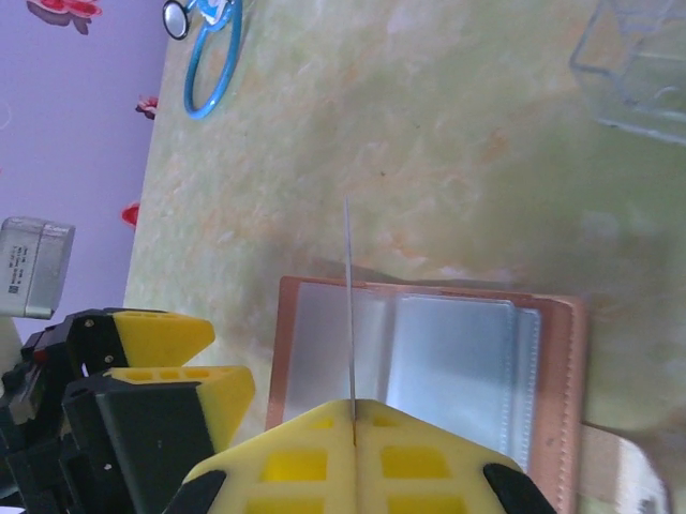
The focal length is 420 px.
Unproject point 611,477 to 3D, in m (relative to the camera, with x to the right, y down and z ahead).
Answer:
(0.082, 0.068, 0.128)

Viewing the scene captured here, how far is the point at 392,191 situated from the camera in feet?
0.71

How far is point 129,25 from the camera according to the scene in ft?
2.10

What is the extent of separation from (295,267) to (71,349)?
0.13 meters

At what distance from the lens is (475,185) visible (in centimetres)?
18.1

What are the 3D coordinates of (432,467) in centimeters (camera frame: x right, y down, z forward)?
(1.5, 3.5, 7.0)

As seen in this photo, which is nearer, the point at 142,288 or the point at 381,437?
the point at 381,437

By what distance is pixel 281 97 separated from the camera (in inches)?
12.67

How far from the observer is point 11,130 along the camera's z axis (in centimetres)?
55.4

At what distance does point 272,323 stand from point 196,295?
0.456ft

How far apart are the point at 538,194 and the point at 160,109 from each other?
22.35 inches

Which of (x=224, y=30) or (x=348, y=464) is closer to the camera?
(x=348, y=464)

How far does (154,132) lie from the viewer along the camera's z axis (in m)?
0.59

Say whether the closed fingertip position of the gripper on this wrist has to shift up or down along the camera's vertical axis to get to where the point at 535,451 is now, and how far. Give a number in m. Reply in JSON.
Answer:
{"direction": "down", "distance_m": 0.032}

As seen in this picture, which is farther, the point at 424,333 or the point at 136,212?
the point at 136,212

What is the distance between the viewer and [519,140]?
0.17 metres

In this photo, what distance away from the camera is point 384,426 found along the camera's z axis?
0.255ft

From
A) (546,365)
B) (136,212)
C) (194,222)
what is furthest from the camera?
(136,212)

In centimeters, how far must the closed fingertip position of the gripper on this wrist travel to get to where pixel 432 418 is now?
9.8

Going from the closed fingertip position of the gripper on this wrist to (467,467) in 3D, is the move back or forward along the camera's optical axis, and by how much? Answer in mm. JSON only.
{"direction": "back", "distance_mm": 30}

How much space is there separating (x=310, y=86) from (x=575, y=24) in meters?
0.18

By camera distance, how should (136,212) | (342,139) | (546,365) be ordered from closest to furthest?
(546,365)
(342,139)
(136,212)

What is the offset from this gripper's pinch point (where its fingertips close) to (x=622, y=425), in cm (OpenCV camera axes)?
(8.4, 1.6, 3.5)

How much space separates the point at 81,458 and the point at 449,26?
0.813ft

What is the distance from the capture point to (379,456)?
6.8cm

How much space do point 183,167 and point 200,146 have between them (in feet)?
0.15

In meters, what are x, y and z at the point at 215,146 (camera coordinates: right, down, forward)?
(-0.127, -0.109, 0.408)
